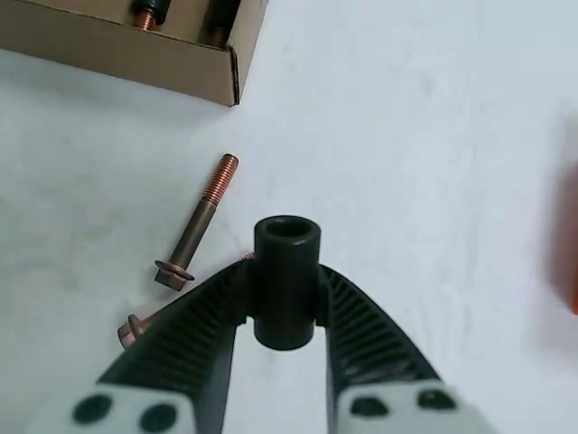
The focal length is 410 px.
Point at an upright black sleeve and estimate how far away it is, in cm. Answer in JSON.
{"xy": [287, 249], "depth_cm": 11.7}
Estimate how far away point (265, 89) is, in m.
0.234
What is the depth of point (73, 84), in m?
0.223
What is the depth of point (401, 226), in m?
0.224
